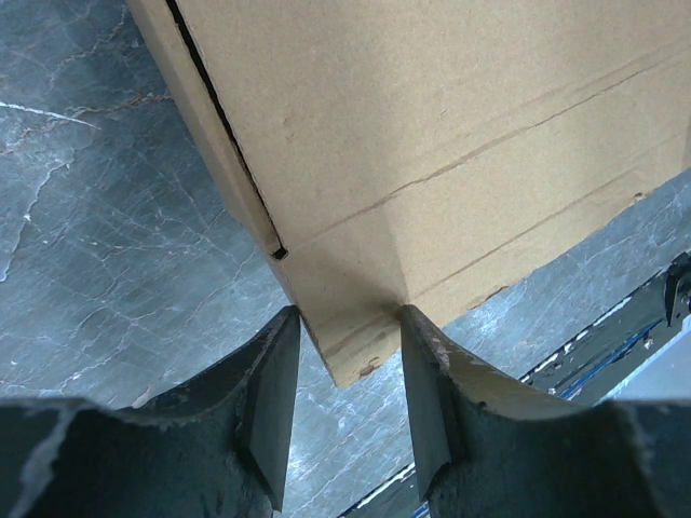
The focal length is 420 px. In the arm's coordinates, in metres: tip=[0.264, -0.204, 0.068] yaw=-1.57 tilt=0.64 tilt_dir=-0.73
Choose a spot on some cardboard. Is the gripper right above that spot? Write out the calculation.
Cardboard: pixel (414, 151)
Going straight down, the gripper lands at: (345, 312)
Offset right in the picture ≈ 0.017 m
Offset up in the picture ≈ 0.057 m
Picture right, in the arm's axes = (cos(yaw), sin(yaw)) = (cos(-1.57), sin(-1.57)) = (0.001, -1.000)
Picture up, in the arm's axes = (-sin(yaw), cos(yaw)) = (1.000, 0.001)
Move = offset right × picture right + offset up × picture up = 0.017 × (0.001, -1.000) + 0.057 × (1.000, 0.001) = (0.057, -0.017) m
New position = tip + move = (0.264, -0.204) + (0.057, -0.017) = (0.321, -0.221) m
Length of the move = √(0.057² + (-0.017)²) = 0.059 m
Lined up (within 0.02 m)? 0.059 ≥ 0.02, so no
